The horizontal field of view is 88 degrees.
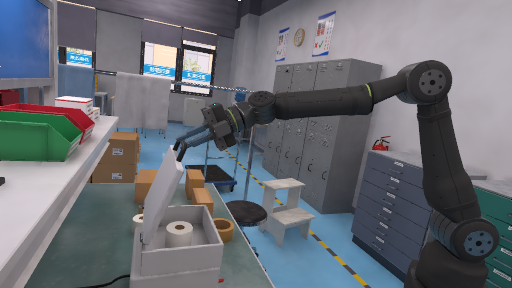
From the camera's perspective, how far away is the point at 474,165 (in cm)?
211.3

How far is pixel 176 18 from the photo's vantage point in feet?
25.144

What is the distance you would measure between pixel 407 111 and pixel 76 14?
8.045 metres

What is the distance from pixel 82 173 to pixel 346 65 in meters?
2.791

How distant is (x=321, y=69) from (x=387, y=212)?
1.864 m

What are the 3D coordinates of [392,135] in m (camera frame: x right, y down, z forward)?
(1.455, -0.091, 2.832)

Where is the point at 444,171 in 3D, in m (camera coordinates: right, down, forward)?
(0.471, 0.069, 0.663)

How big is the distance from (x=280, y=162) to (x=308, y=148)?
790mm

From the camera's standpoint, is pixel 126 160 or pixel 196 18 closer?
pixel 126 160

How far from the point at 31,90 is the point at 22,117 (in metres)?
0.615

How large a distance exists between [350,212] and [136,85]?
2804 millimetres

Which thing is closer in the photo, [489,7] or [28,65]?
[28,65]

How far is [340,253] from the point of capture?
2396mm

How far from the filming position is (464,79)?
2214mm

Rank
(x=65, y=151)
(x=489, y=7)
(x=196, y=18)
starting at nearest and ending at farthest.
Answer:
1. (x=65, y=151)
2. (x=489, y=7)
3. (x=196, y=18)

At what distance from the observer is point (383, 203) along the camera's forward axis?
2.261 meters

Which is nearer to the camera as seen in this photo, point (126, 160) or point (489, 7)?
point (489, 7)

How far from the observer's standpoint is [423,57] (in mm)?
2558

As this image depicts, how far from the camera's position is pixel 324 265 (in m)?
2.188

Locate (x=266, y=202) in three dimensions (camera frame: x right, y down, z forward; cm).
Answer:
(9.9, 54.9, 249.4)

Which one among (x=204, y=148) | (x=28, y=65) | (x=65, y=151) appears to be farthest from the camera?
(x=204, y=148)

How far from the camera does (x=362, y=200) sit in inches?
97.56

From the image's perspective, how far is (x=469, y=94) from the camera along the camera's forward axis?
2174 mm
